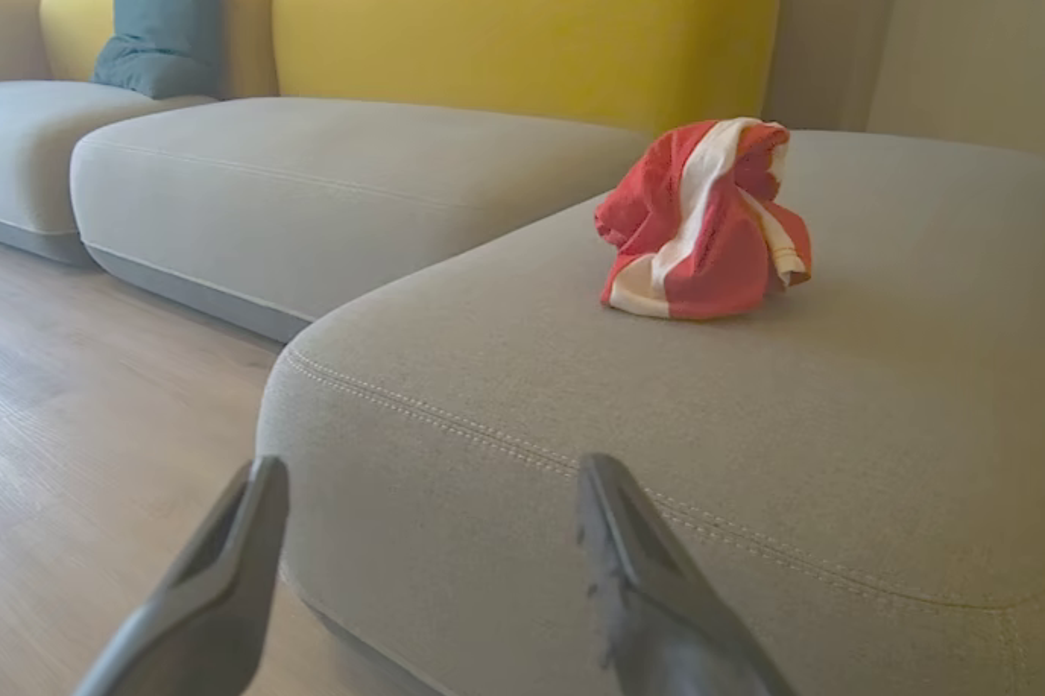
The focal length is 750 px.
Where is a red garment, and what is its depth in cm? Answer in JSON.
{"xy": [697, 225], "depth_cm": 50.4}
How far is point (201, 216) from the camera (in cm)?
124.8
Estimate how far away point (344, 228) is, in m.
1.055
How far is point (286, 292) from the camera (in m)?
1.180
